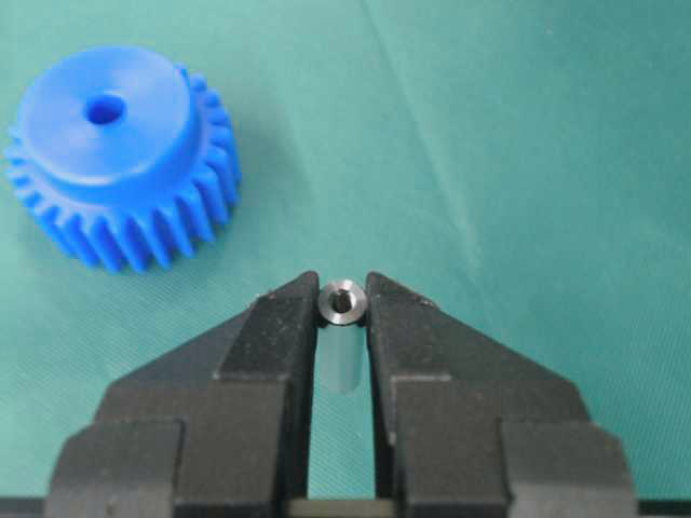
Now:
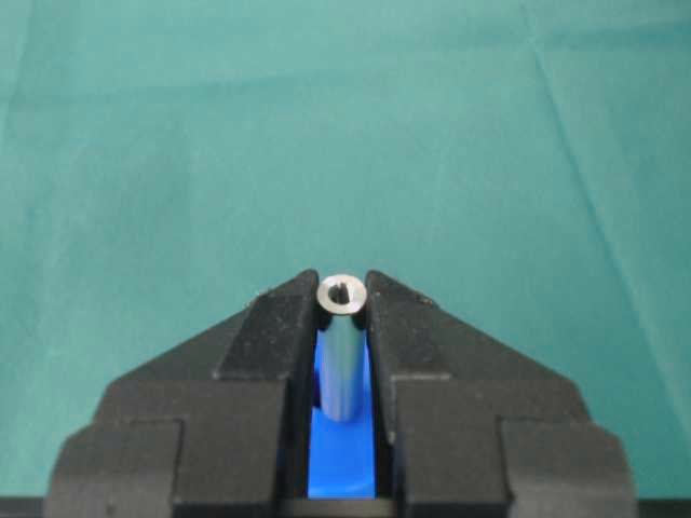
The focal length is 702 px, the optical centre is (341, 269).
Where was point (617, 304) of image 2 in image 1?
[382, 71]
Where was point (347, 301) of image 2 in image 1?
moved
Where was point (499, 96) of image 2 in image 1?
out of view
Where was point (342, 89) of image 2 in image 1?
out of view
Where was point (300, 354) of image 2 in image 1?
on the gripper
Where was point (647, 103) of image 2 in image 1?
out of view
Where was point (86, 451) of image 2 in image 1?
on the gripper
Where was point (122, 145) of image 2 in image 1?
out of view
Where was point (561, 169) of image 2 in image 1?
out of view
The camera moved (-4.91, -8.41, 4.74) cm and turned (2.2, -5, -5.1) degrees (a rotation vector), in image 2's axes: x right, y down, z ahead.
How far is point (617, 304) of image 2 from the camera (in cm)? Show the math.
In image 1: (382, 71)
Lens distortion: small
With the camera's turn undone = (382, 71) rotated by (-2.2, 5, 5.1) degrees = (459, 105)
Disparity in y = 105 - 304 = -199 px
Pixels from centre = 105 - 269 = -164 px
Depth = (focal length * move down - pixels from centre * move ahead) / disparity = (702 * (-8.41) - (-164) * 4.74) / (-199) = (-5903.82 - (-777.36)) / (-199) = -5126.46 / (-199) = 25.8 cm
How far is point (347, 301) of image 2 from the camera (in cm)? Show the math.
In image 1: it moved, so can't triangulate
Estimated depth ≈ 14.4 cm
